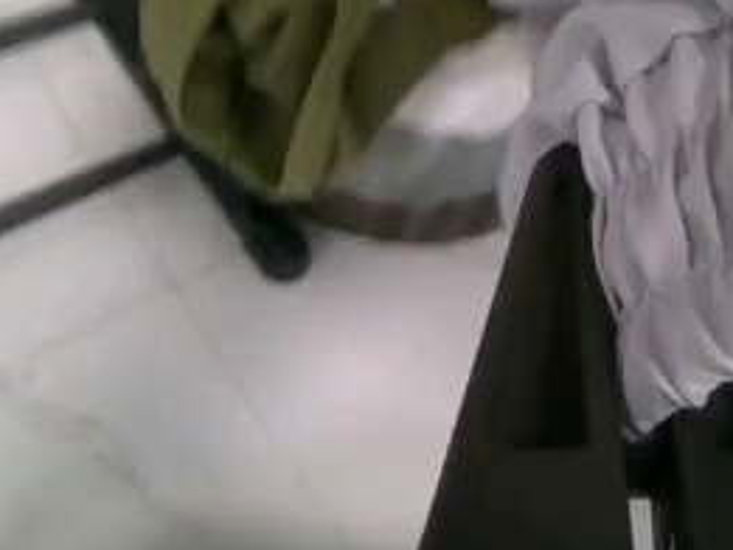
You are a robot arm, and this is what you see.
Q: What's the z-distance of the spot at pixel 237,523 from the camera (inches)?
A: about 25.8 inches
Q: Could you tell me how far apart the spot at pixel 169,175 and the spot at pixel 71,447 really are (inches)?
A: about 8.3 inches
Q: Now find how far the spot at pixel 37,380 is from the spot at pixel 293,478. In inches, please.
A: about 7.2 inches
Q: What distance separates the spot at pixel 293,478 from the camera (inches)?
A: about 26.4 inches
